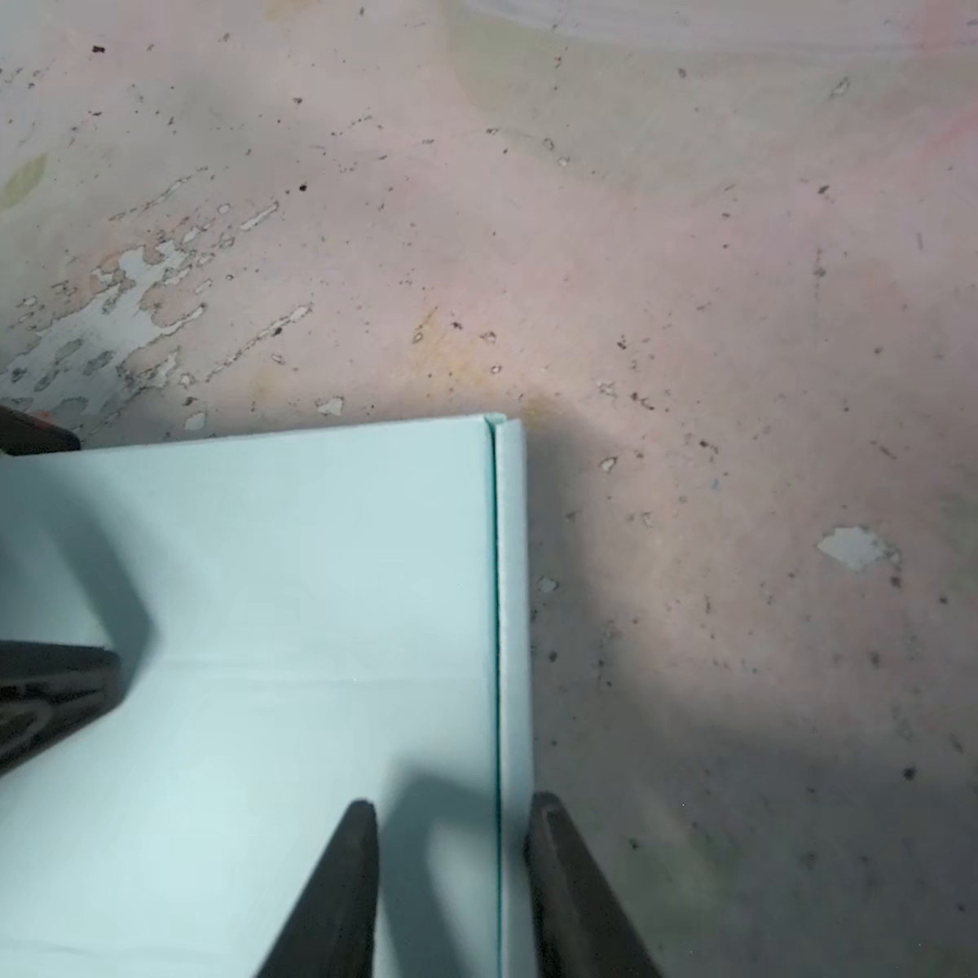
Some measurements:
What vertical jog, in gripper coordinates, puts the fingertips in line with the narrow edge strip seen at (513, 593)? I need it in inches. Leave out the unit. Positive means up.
0.9
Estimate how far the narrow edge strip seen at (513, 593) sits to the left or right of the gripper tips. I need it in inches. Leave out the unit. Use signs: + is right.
0.6
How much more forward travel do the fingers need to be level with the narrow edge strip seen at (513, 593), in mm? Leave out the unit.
30
